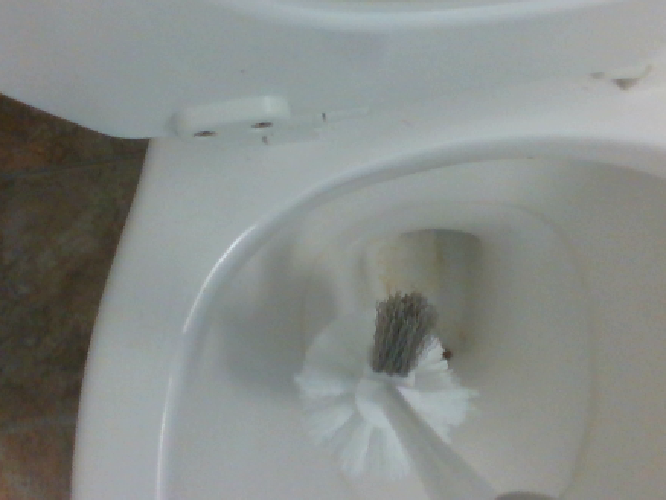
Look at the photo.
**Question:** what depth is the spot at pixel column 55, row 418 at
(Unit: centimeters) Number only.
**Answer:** 72.5

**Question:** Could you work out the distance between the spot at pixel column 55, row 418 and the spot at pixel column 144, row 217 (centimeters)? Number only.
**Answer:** 42.3

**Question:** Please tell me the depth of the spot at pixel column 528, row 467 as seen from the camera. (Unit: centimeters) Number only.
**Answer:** 53.4

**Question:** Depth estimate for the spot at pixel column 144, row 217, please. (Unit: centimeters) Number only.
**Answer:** 35.3

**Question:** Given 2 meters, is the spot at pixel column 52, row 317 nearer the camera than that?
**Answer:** Yep

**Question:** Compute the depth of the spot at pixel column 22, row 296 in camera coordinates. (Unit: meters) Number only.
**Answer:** 0.722

